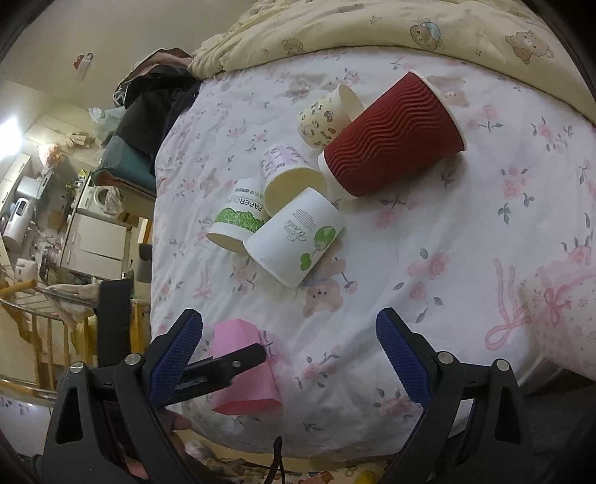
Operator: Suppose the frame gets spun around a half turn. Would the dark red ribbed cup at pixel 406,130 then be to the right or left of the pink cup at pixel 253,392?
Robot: left
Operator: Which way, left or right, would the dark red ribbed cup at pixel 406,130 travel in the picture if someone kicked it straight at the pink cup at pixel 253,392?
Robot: left
